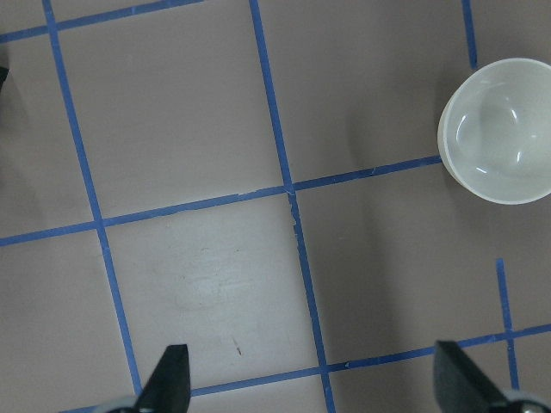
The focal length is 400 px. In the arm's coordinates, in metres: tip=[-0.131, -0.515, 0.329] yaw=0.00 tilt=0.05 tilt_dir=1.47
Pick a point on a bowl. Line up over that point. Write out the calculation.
Bowl: pixel (494, 126)
Going straight down, the gripper lands at: (288, 236)
Gap right in the image ~ 0.251 m
Gap up in the image ~ 0.129 m
Image right, in the arm's axes = (cos(yaw), sin(yaw)) = (cos(0.00), sin(0.00)) = (1.000, 0.000)
Image up, in the arm's axes = (-sin(yaw), cos(yaw)) = (0.000, 1.000)
Move = gap right * image right + gap up * image up = 0.251 * (1.000, 0.000) + 0.129 * (0.000, 1.000) = (0.251, 0.129) m
New position = tip + move = (-0.131, -0.515) + (0.251, 0.129) = (0.120, -0.386) m
Distance to move = sqrt(0.251**2 + 0.129**2) = 0.282 m
Lined up before moving (within 0.02 m)? 0.282 >= 0.02, so no
